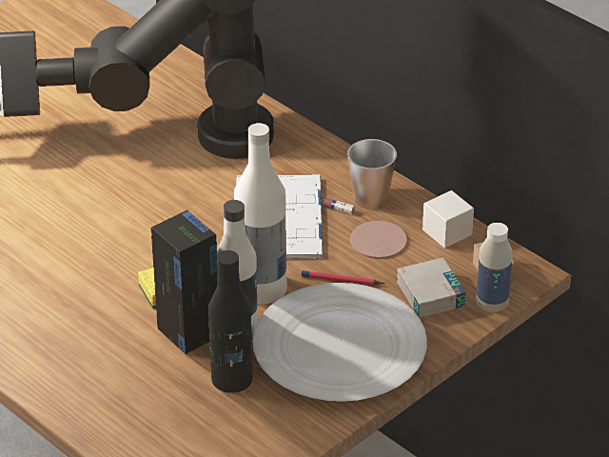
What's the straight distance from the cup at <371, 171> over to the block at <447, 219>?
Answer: 0.15m
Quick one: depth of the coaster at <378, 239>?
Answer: 3.17m
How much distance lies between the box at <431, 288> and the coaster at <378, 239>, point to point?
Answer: 0.16m
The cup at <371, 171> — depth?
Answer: 3.17m
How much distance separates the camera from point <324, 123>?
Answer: 3.81m
